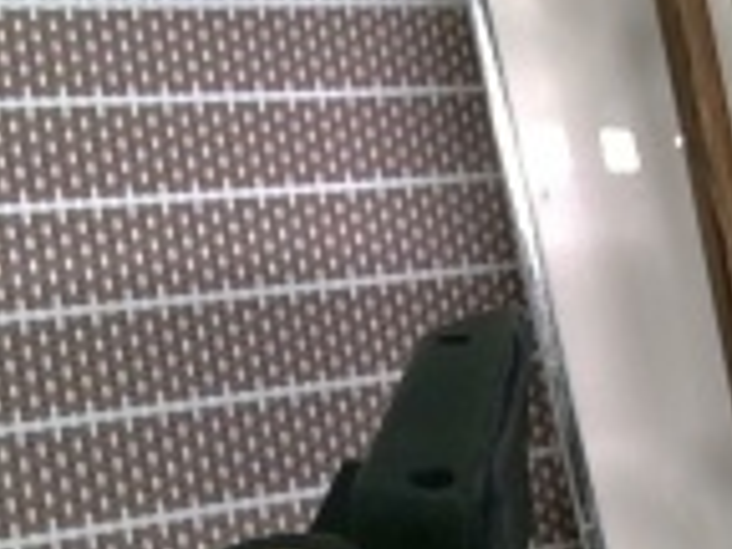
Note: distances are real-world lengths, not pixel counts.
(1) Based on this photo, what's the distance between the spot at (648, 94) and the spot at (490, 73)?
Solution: 32 mm
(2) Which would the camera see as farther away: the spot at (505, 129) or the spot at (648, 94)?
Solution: the spot at (648, 94)
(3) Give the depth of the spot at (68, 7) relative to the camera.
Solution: 149 mm
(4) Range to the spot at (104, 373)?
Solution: 137 mm
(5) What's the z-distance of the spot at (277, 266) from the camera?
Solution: 144 mm
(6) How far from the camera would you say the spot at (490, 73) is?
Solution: 136 mm
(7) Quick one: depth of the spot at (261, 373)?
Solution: 140 mm
